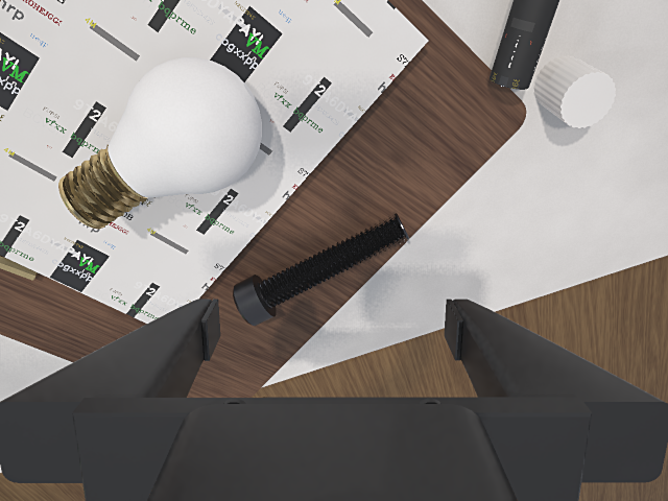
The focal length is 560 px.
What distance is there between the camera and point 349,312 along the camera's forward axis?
0.331 m

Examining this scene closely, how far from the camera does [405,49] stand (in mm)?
238

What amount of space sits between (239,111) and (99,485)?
5.35 inches

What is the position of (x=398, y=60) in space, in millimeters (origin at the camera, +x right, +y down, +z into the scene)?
(28, -82, 240)

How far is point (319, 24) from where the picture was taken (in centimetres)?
22.7

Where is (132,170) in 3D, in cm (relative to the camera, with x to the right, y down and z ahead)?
(-7.4, -2.9, 20.5)

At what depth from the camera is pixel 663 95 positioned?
28.3 centimetres

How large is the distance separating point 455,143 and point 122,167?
0.158 m

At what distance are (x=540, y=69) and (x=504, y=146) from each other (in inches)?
1.58

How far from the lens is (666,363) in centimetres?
168.1

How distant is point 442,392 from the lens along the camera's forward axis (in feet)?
5.211

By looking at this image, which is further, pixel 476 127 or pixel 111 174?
pixel 476 127

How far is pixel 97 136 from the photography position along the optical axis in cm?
23.7

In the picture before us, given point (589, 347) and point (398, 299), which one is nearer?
point (398, 299)

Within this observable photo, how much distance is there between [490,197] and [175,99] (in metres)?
0.179

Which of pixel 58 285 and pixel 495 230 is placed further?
pixel 495 230

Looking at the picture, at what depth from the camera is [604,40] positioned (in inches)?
10.29
